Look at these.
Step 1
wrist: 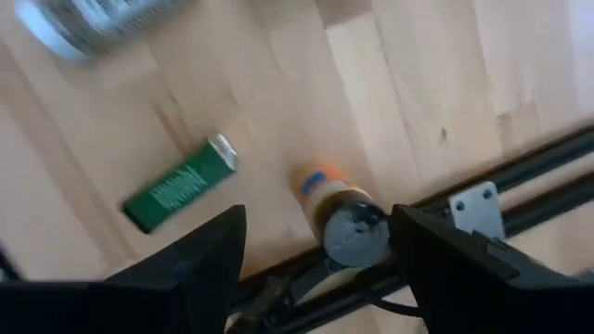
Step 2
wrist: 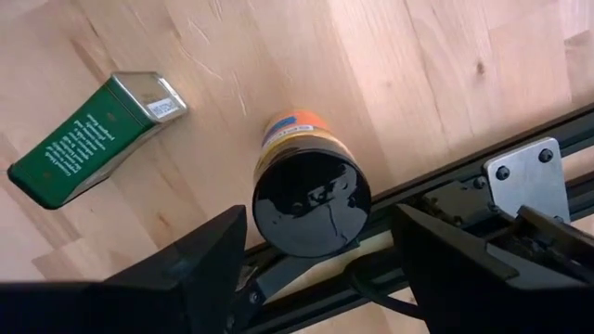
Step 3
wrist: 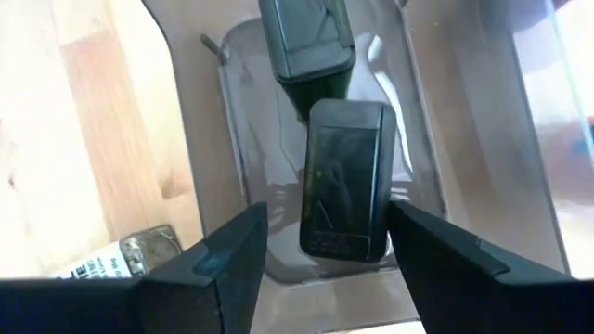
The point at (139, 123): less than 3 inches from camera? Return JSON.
{"result": false}
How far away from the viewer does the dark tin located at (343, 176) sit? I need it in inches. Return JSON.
{"result_in": 3.8}
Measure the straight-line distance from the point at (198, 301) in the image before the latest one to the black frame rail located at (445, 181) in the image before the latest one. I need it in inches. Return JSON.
{"result_in": 7.6}
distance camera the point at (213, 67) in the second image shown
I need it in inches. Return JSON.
{"result_in": 7.8}
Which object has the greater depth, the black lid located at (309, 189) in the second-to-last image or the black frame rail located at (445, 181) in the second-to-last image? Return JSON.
{"result": "black frame rail"}
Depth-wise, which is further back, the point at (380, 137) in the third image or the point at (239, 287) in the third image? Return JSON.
{"result": "point at (380, 137) in the third image"}
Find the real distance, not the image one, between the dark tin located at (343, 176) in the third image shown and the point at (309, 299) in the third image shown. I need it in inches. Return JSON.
{"result_in": 4.9}
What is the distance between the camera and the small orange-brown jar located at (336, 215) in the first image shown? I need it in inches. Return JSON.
{"result_in": 7.2}
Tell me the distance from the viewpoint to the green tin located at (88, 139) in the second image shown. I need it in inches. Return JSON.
{"result_in": 5.9}
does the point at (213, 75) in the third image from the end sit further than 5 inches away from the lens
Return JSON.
{"result": true}
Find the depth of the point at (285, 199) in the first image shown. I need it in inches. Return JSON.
{"result_in": 11.3}
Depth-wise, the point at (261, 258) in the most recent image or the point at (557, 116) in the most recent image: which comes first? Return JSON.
{"result": "point at (261, 258) in the most recent image"}
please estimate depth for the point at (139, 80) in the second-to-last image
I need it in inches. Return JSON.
{"result_in": 6.6}
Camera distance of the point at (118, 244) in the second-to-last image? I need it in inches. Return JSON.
{"result_in": 9.2}
